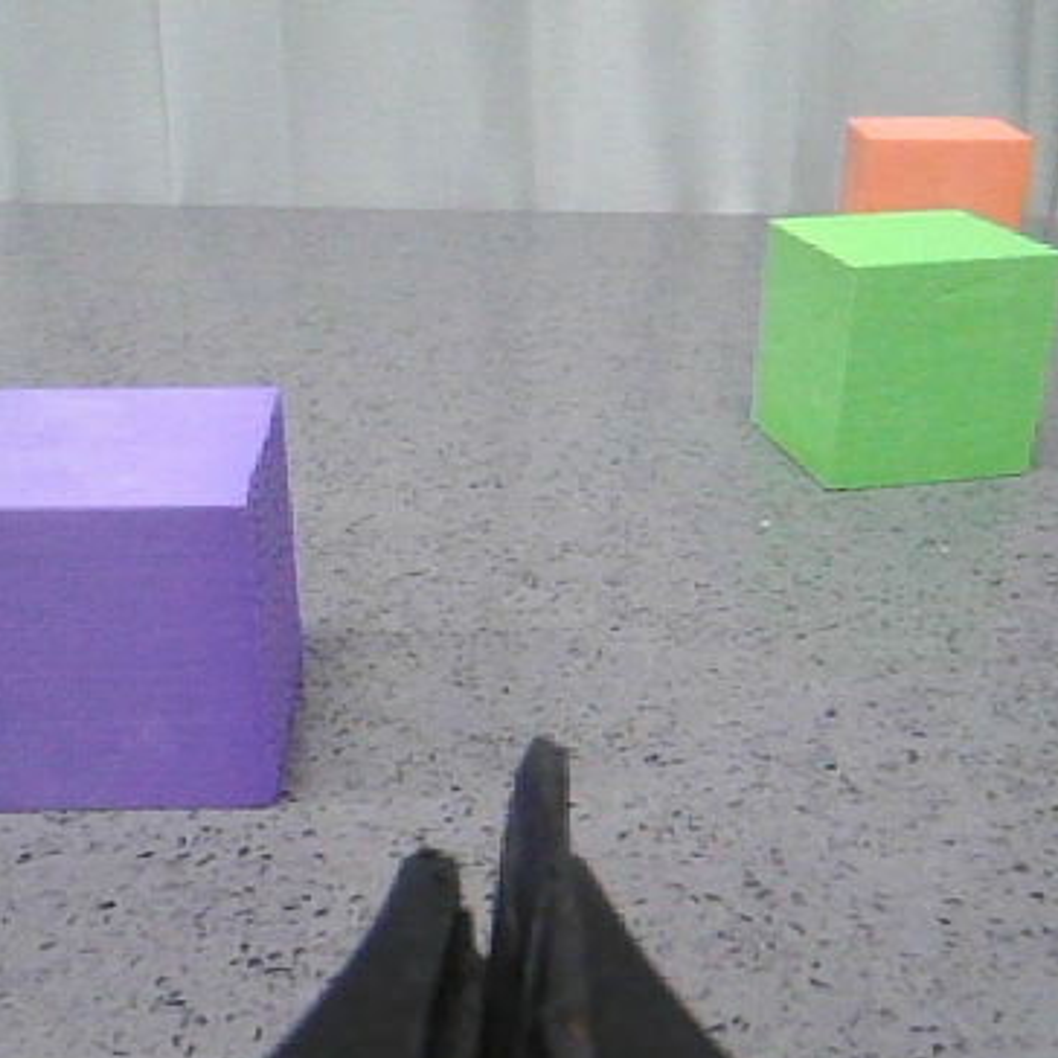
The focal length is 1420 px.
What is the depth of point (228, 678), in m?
0.246
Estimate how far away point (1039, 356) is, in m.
0.387
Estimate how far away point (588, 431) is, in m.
0.438
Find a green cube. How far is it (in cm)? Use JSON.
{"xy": [905, 321], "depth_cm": 37.4}
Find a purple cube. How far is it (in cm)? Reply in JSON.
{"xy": [85, 539], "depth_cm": 23.3}
